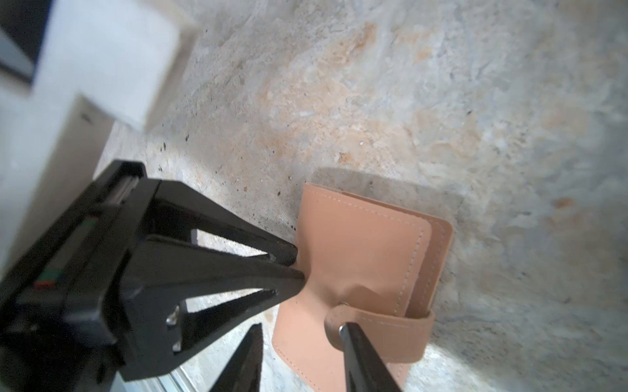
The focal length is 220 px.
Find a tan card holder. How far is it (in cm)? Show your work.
Location: (374, 248)
Edges: (305, 285), (433, 313)
Size in pixels = sqrt((433 - 305)**2 + (313 - 285)**2) = 131 px
Actual size ~ 6.6 cm
Depth = focal length * actual size / size in pixels = 220 * 6.6 / 131 = 11.1 cm
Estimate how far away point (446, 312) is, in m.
0.110
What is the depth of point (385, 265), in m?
0.103
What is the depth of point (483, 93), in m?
0.099
